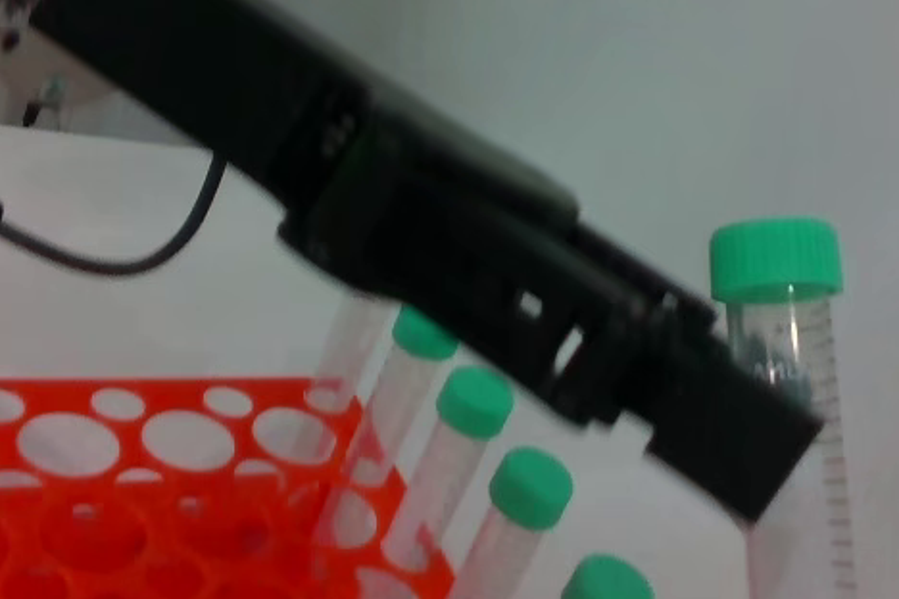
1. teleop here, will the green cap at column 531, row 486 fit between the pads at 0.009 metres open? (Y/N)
N
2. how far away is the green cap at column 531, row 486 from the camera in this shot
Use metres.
0.309 metres
